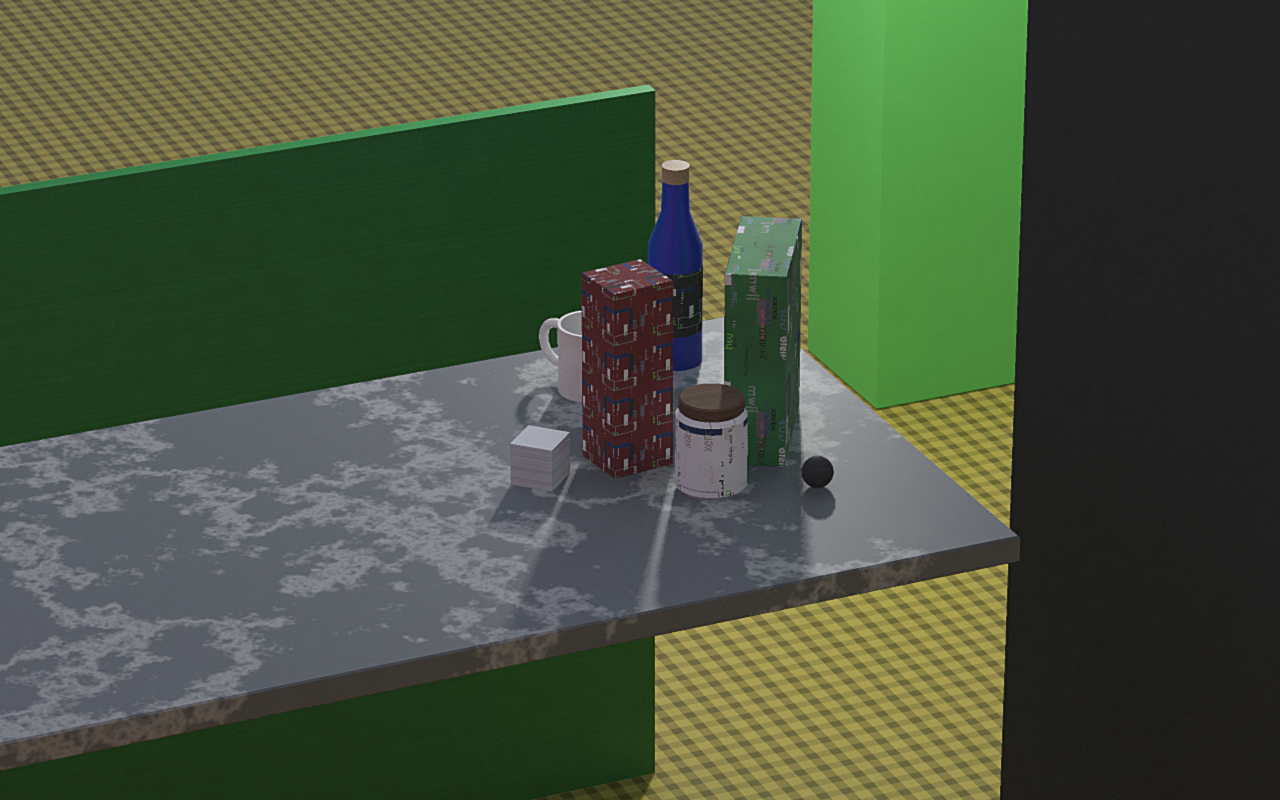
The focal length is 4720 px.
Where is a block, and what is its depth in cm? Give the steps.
Position in the image: (540, 458)
Edges: (534, 488), (544, 428)
Span in the image = √((544 − 534)² + (488 − 428)²) = 61 px
True span ≈ 6.4 cm
Depth = focal length × true span ÷ span in the image = 4720 × 6.4 ÷ 61 = 495.2 cm
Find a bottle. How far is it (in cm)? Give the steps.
Position in the image: (680, 263)
Edges: (675, 160), (675, 370)
Span in the image = 370 − 160 = 210 px
True span ≈ 23.8 cm
Depth = focal length × true span ÷ span in the image = 4720 × 23.8 ÷ 210 = 534.9 cm
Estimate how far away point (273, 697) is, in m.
4.510
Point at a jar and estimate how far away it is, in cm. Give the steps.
Position in the image: (711, 442)
Edges: (711, 383), (711, 500)
Span in the image = 500 − 383 = 117 px
True span ≈ 12.1 cm
Depth = focal length × true span ÷ span in the image = 4720 × 12.1 ÷ 117 = 488.1 cm
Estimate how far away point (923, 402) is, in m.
6.905
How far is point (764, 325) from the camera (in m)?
4.884
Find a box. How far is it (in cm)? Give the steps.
Position in the image: (765, 331)
Edges: (760, 465), (763, 217)
Span in the image = √((763 − 760)² + (465 − 217)²) = 248 px
True span ≈ 26.4 cm
Depth = focal length × true span ÷ span in the image = 4720 × 26.4 ÷ 248 = 502.5 cm
